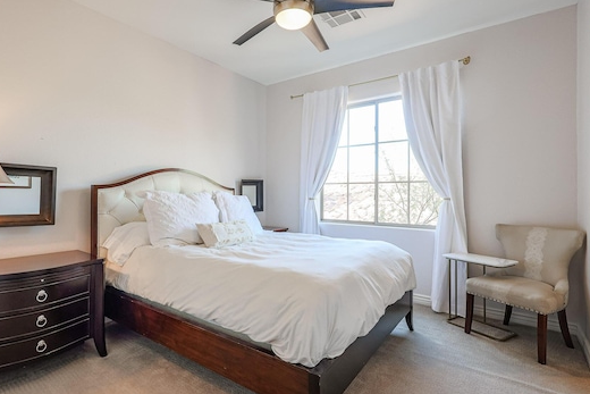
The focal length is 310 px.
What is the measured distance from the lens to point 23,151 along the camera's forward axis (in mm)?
2300

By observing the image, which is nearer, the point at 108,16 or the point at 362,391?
the point at 362,391

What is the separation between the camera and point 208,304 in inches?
72.9

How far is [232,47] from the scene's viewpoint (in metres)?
3.47

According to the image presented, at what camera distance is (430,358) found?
2357 millimetres

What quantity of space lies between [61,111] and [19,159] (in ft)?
1.72

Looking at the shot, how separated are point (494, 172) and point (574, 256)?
0.95 meters

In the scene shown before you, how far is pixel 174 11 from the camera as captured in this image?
2.79 meters

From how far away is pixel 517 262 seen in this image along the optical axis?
9.06 ft

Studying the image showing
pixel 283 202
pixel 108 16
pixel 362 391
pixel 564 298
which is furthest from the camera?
pixel 283 202

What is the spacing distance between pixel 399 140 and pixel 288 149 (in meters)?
1.55

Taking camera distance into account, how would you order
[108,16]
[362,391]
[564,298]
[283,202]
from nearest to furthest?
[362,391] → [564,298] → [108,16] → [283,202]

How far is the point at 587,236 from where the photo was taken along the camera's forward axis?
99.7 inches

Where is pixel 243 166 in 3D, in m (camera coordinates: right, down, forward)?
(-0.76, -0.44, 4.42)

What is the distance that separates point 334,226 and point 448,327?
66.5 inches

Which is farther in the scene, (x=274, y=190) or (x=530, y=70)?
(x=274, y=190)

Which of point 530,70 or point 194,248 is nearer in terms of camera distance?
point 194,248

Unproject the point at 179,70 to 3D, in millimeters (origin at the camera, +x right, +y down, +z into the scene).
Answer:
(-1339, -1449, 3501)

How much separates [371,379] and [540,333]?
1.30 metres

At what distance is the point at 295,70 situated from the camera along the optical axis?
422 centimetres

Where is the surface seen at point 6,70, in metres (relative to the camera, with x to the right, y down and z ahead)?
(-2.20, -0.96, 2.23)

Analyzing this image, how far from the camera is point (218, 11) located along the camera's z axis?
9.15 ft

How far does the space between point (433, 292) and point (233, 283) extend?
2.41 m
